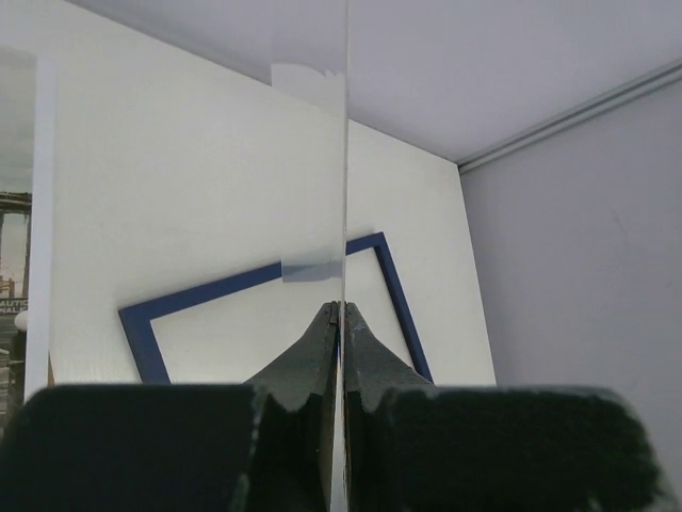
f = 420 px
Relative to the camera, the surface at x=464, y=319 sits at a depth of 86.0 centimeters.
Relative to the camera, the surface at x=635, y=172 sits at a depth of 77.9 centimeters.
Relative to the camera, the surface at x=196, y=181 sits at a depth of 52.1 centimeters.
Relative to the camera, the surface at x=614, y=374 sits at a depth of 78.4 centimeters.
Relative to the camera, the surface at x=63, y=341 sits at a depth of 38.8 centimeters.
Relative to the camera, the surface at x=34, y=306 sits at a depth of 37.8 centimeters.
